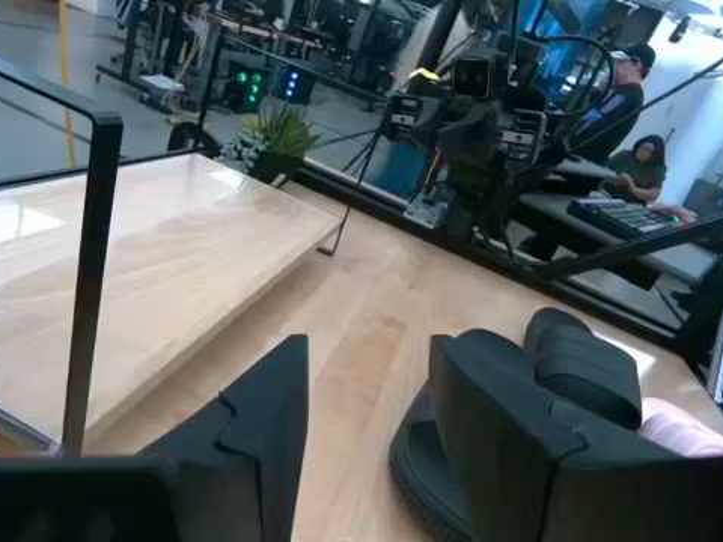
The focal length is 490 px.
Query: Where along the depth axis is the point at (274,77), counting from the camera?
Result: 353 cm.
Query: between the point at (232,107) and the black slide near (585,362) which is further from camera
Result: The point at (232,107).
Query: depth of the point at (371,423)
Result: 34 cm.
